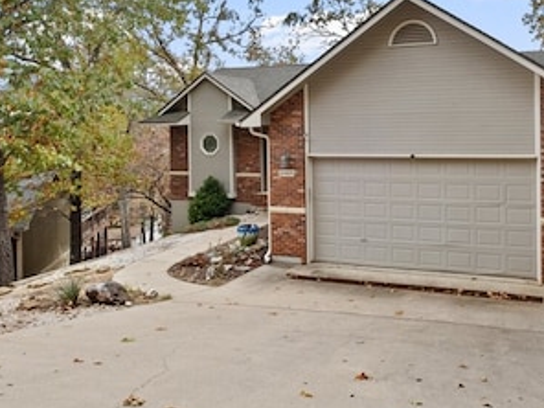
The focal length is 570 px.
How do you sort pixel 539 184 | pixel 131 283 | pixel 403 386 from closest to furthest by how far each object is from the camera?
pixel 403 386, pixel 539 184, pixel 131 283

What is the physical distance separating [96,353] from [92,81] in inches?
314

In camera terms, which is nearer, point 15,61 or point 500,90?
point 500,90

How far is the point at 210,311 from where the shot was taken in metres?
8.39

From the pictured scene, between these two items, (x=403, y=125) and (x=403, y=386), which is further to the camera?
(x=403, y=125)

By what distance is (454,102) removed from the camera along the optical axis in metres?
9.52

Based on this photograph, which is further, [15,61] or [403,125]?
[15,61]

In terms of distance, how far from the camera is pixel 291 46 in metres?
28.5

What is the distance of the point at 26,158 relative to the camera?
12.6 meters

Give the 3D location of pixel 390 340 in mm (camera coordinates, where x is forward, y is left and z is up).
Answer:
(6645, -1397, -1582)

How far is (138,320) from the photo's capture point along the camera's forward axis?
7.97 m

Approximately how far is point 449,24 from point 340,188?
3.59 m

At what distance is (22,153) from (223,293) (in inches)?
224

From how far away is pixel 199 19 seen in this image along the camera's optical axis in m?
26.2

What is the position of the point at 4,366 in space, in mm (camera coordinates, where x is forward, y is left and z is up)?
(6138, 2565, -1572)

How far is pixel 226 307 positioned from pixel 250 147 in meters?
10.2

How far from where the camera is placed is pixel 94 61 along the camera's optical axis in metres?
16.2

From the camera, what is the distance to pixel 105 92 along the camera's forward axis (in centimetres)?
1312

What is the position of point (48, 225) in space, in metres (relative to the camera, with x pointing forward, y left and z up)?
(22.63, 8.08, -0.72)

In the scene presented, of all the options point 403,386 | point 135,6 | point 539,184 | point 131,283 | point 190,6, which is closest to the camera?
point 403,386

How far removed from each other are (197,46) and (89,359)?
71.8 feet

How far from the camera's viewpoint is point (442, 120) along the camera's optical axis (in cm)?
965

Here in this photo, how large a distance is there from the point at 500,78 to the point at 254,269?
5744 mm
